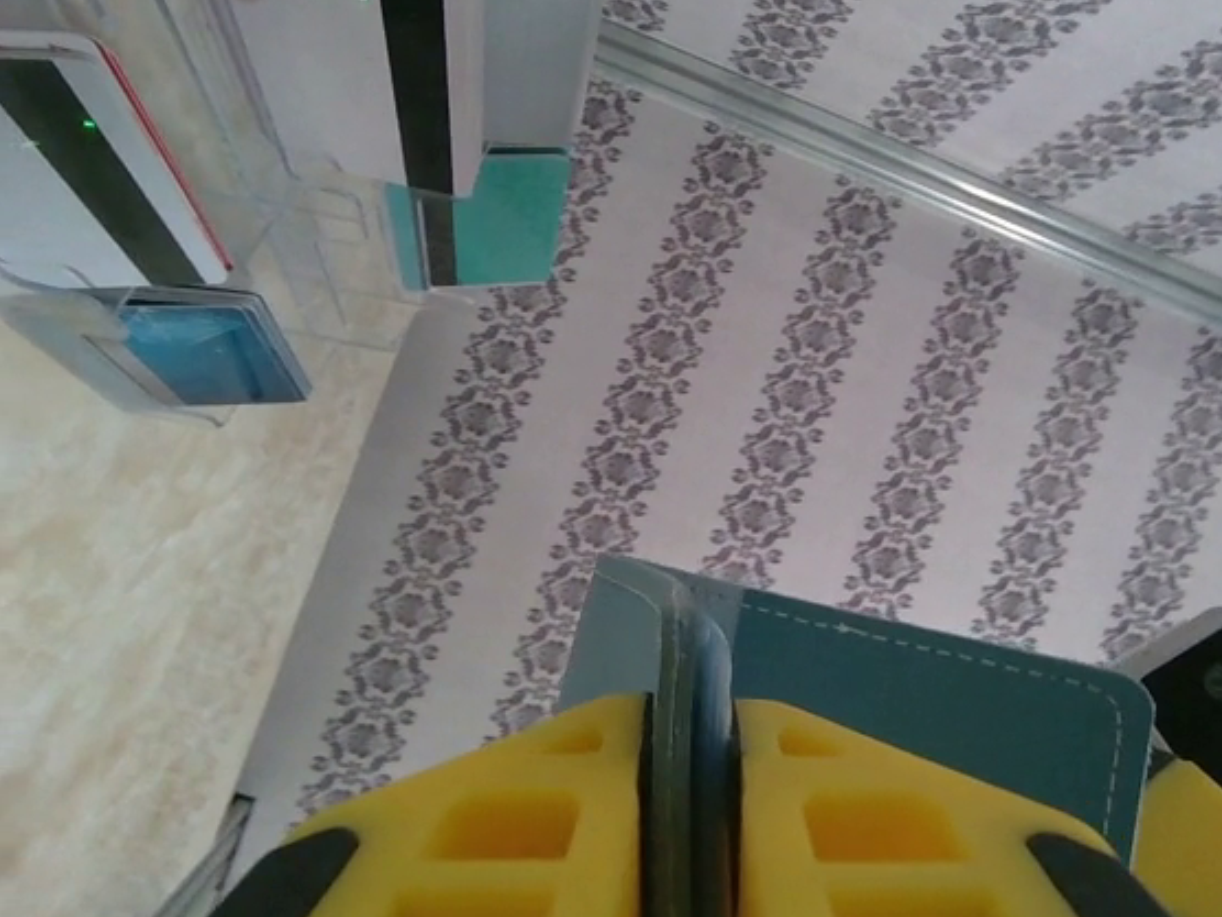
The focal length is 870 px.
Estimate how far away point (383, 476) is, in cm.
75.4
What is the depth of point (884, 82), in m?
0.70
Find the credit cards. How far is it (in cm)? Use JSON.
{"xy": [423, 45], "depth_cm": 18.3}
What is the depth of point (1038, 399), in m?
0.85
